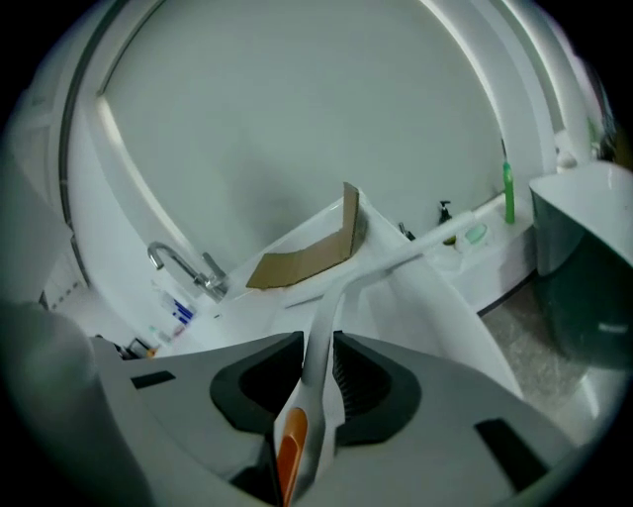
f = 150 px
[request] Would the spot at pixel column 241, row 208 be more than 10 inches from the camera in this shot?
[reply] Yes.
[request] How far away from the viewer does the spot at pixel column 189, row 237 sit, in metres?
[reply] About 0.600 metres.
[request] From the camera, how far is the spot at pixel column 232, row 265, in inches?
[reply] About 26.6 inches.
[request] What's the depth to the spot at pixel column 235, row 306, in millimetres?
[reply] About 339 millimetres.
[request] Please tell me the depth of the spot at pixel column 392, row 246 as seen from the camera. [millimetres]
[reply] About 163 millimetres.
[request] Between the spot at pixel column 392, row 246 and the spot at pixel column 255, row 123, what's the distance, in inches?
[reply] About 21.2 inches.
